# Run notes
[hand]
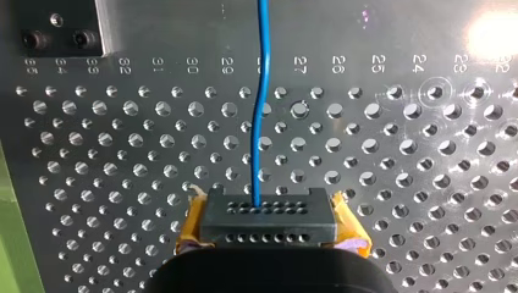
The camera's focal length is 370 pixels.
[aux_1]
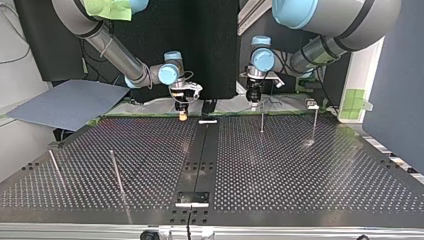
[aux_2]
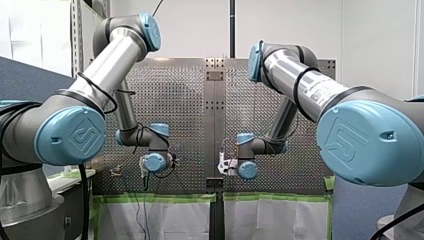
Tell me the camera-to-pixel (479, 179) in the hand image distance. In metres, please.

0.205 meters or so.

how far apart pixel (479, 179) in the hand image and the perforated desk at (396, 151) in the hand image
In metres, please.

0.048 meters or so.

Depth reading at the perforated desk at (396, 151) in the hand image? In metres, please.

About 0.205 meters from the camera.

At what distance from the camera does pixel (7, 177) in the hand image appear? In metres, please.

The camera is 0.250 meters from pixel (7, 177) in the hand image.

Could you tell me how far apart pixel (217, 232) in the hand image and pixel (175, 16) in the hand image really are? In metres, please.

They're about 0.137 meters apart.

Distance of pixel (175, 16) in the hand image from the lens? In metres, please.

It's 0.197 meters away.

